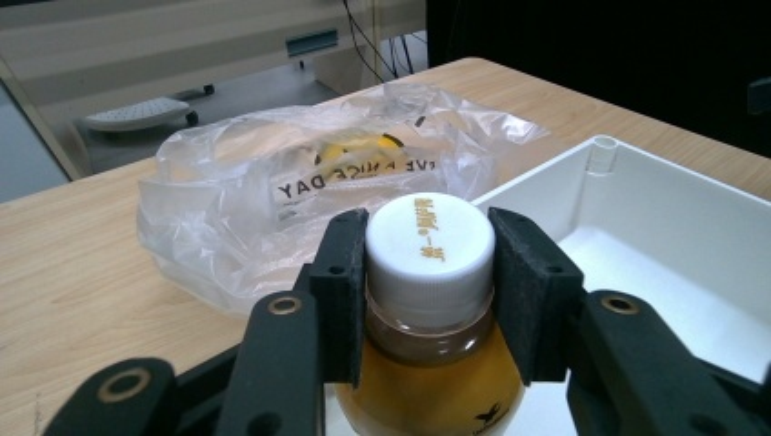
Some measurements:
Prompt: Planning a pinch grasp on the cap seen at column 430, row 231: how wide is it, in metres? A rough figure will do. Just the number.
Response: 0.03

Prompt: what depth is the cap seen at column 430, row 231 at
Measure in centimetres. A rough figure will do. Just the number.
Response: 9

